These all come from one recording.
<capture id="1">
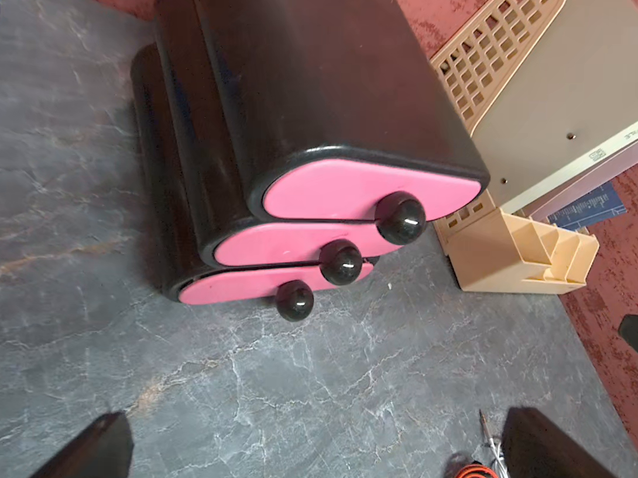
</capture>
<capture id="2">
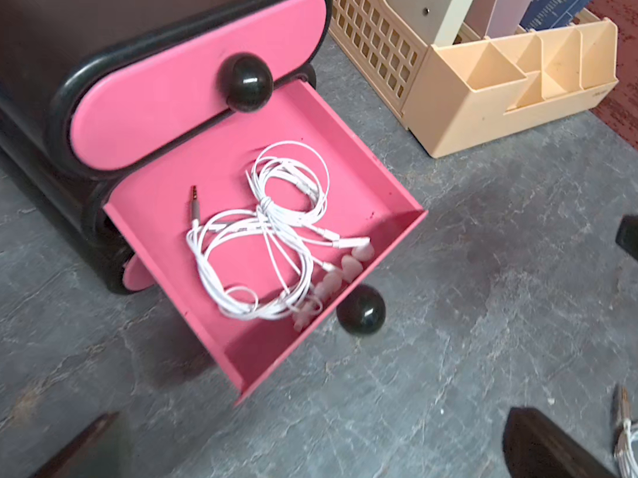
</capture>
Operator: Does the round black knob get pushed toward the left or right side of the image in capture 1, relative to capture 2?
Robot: Right
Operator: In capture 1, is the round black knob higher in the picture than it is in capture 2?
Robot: No
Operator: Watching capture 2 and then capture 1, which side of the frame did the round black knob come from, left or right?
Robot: Left
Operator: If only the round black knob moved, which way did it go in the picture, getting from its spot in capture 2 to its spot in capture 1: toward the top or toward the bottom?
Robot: Toward the bottom
